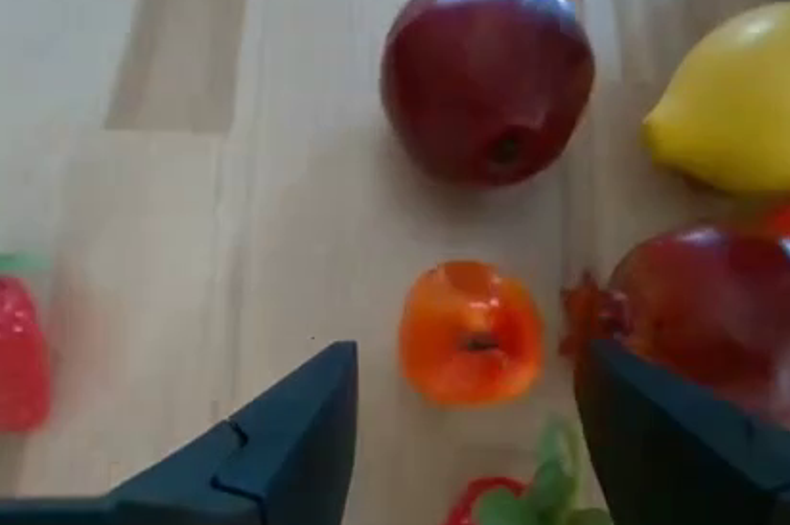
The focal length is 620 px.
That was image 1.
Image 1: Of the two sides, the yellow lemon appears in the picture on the right.
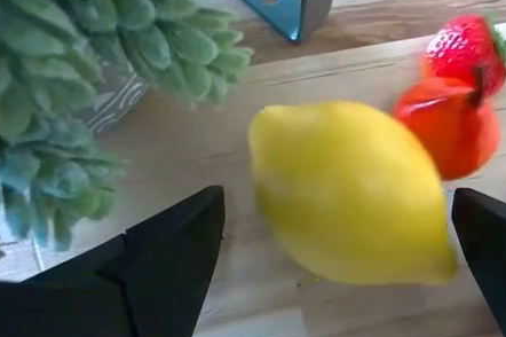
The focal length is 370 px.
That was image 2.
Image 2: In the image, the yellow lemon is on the right.
